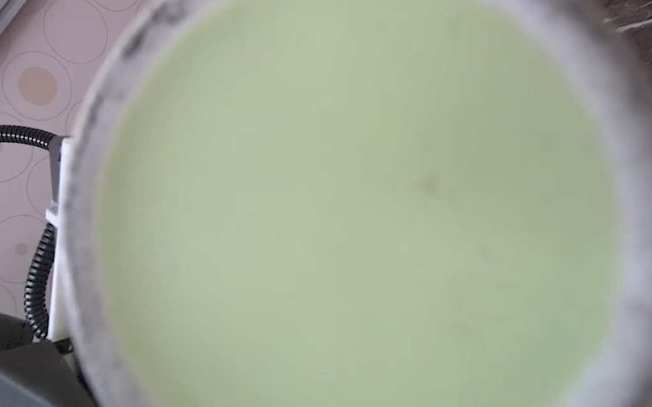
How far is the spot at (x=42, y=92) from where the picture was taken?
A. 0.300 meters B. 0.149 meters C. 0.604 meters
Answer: C
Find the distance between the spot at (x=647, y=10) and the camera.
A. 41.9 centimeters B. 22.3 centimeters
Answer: A
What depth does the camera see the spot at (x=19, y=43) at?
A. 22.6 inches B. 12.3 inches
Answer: A
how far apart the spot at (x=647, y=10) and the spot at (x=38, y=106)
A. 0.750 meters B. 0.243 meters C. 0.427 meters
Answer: A
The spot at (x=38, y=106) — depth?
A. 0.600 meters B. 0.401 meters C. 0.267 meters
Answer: A
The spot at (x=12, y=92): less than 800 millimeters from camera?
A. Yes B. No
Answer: A
